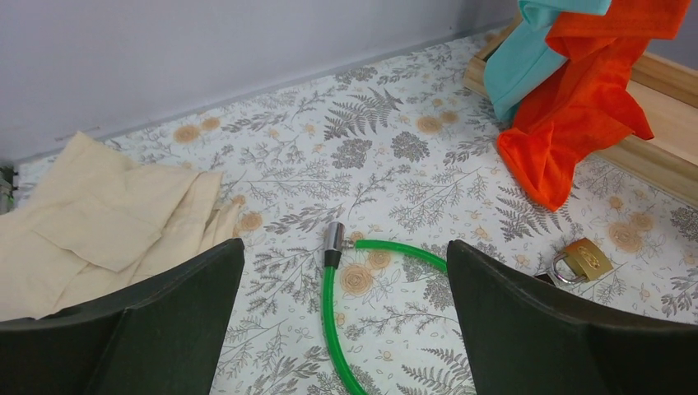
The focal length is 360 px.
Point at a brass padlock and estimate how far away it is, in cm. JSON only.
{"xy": [585, 258], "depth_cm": 43.4}
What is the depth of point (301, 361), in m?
0.382
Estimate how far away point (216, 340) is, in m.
0.120
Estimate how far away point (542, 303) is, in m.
0.082
